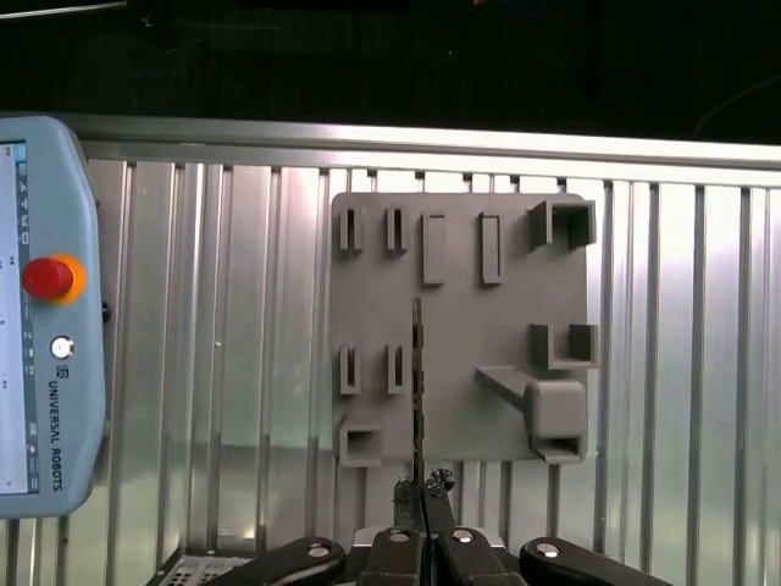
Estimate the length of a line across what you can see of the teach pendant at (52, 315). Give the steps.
True span ≈ 29.1 cm
Opposite edges: (52, 119), (52, 515)
Apparent span = 515 - 119 = 396 px
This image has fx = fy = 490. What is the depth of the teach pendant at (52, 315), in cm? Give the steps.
Distance = focal length * true span / apparent span = 490 * 29.1 / 396 = 36.0 cm
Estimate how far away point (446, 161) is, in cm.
40.0
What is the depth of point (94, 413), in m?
0.348
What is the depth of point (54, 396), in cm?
34.8
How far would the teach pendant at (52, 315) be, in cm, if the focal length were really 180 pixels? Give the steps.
Distance = focal length * true span / apparent span = 180 * 29.1 / 396 = 13.2 cm
